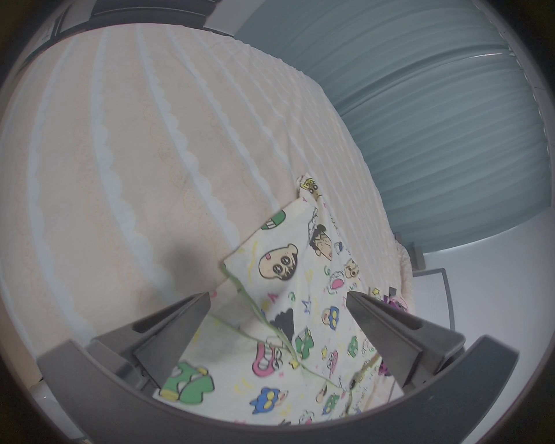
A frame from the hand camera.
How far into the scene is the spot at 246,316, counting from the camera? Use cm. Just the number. 12.1
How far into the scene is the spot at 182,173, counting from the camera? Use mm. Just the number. 127
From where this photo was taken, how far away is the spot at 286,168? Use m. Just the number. 0.239
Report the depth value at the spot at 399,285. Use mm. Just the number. 832
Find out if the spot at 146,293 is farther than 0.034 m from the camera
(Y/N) Y.
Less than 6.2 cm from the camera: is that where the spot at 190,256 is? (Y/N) N.
